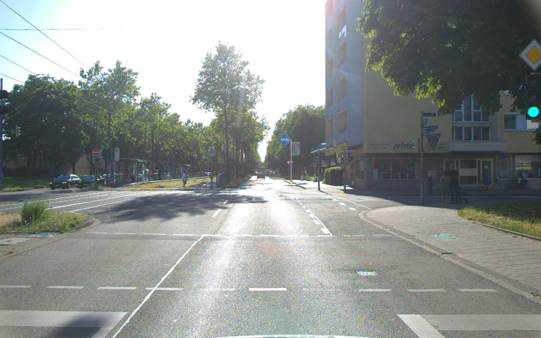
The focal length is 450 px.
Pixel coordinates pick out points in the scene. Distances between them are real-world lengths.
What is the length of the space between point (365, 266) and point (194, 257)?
2.97 meters

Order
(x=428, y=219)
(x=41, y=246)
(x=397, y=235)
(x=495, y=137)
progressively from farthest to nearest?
(x=495, y=137)
(x=428, y=219)
(x=397, y=235)
(x=41, y=246)

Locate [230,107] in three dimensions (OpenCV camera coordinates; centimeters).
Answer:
(-474, -598, 4870)

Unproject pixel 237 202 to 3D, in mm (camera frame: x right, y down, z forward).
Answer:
(-1825, 1690, 22098)

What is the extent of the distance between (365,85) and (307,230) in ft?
96.9

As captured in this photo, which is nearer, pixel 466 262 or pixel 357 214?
pixel 466 262

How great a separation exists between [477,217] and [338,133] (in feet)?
104

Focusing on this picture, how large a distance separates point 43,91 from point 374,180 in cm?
4979

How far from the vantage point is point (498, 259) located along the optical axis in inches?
310

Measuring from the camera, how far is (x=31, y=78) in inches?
3034

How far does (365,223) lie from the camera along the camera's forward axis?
13.3 m

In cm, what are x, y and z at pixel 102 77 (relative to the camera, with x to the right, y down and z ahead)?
(-1760, -863, 4650)

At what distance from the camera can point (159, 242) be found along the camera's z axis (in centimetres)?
971

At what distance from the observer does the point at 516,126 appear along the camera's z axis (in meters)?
40.3

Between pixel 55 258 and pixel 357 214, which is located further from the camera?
pixel 357 214

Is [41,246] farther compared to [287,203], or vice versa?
[287,203]

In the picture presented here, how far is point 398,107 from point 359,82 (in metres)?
3.96

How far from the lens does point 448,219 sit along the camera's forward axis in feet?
42.3

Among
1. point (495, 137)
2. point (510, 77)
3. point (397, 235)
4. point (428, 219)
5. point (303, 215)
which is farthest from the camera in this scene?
point (495, 137)

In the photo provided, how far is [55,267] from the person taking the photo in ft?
23.5

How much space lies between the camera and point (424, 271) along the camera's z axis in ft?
23.3

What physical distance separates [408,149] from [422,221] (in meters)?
27.3

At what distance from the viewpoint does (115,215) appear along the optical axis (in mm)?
15388
